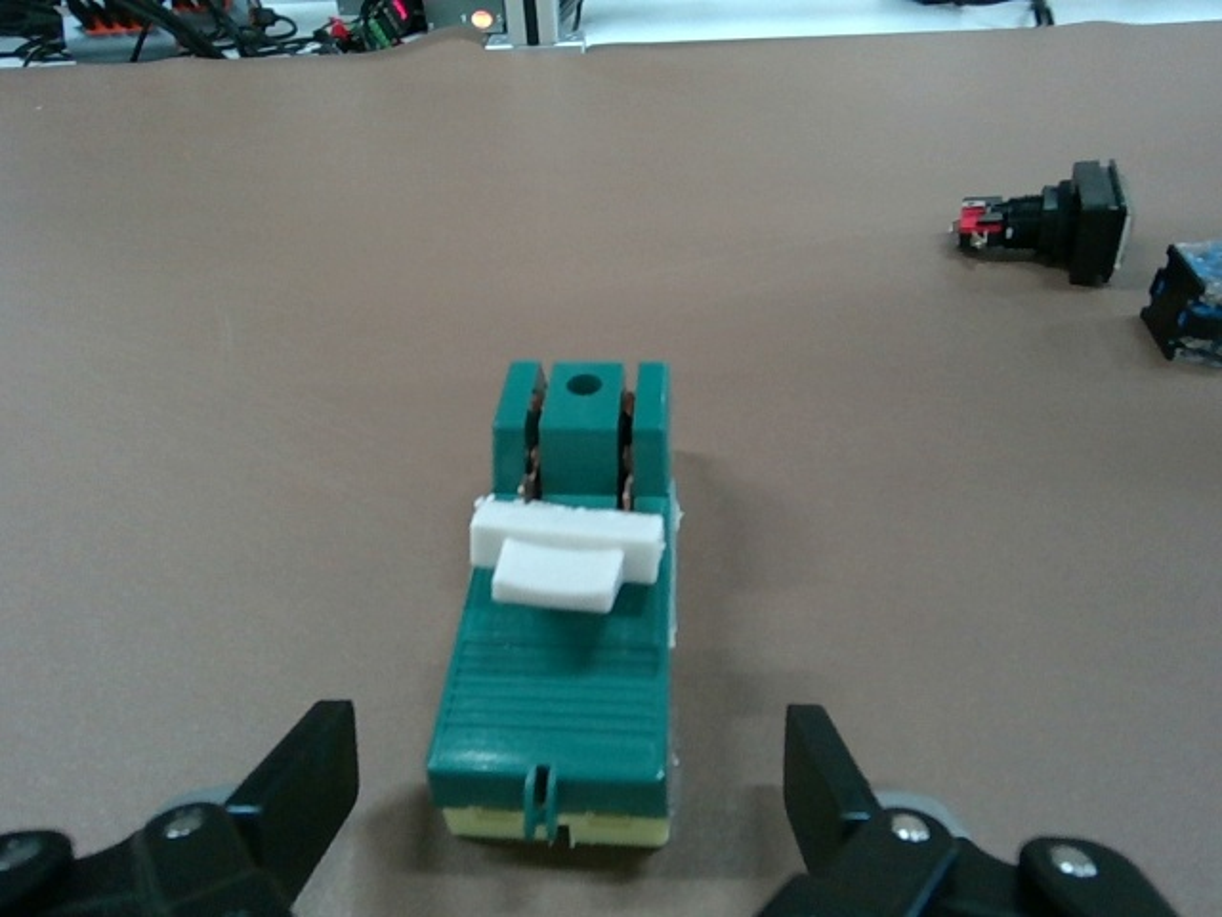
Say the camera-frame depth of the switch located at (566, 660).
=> Around 14.4 centimeters.
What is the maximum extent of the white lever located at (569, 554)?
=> Around 3.7 centimeters.
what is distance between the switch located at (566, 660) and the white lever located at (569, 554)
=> Around 2.1 centimeters.
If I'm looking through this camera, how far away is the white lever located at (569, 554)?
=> Around 14.2 centimeters.
